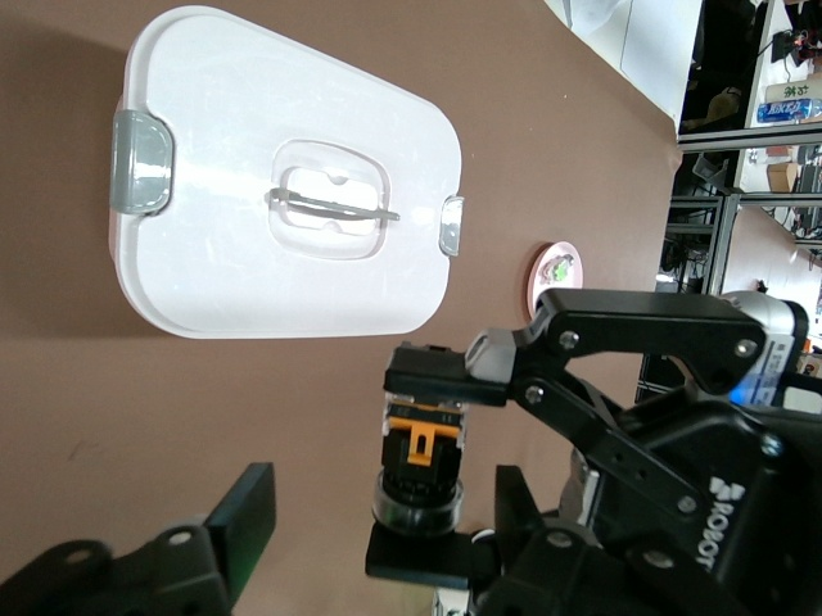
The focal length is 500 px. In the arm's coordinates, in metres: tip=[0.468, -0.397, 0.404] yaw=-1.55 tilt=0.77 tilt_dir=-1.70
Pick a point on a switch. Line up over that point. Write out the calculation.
Switch: pixel (419, 461)
Spot straight below the gripper: (94, 325)
Error right in the image ≈ 0.020 m
Error up in the image ≈ 0.005 m (as if seen from straight overhead; perspective puts the point's pixel below the landing spot)
Image right, in the arm's axes = (cos(yaw), sin(yaw)) = (cos(-1.55), sin(-1.55)) = (0.021, -1.000)
Image up, in the arm's axes = (-sin(yaw), cos(yaw)) = (1.000, 0.021)
Move = error right · image right + error up · image up = 0.020 · (0.021, -1.000) + 0.005 · (1.000, 0.021) = (0.005, -0.020) m
New position = tip + move = (0.468, -0.397) + (0.005, -0.020) = (0.473, -0.417) m
Length of the move = √(0.005² + (-0.020)²) = 0.021 m
Lined up already (within 0.02 m)? 0.021 ≥ 0.02, so no
